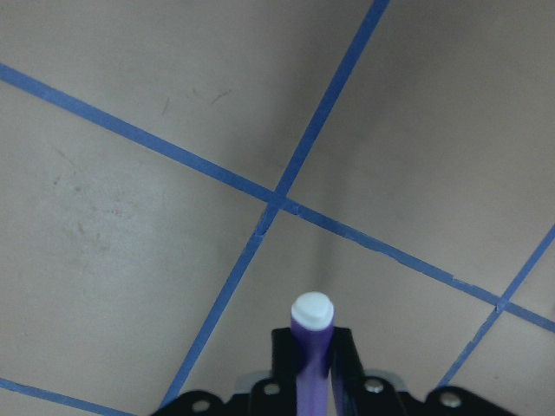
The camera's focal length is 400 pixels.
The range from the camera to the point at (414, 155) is 311 millimeters.
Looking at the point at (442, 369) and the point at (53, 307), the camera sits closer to the point at (53, 307).
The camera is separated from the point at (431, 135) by 307 millimeters.
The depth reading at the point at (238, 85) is 275 millimeters.
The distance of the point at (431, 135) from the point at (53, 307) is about 320 millimeters.
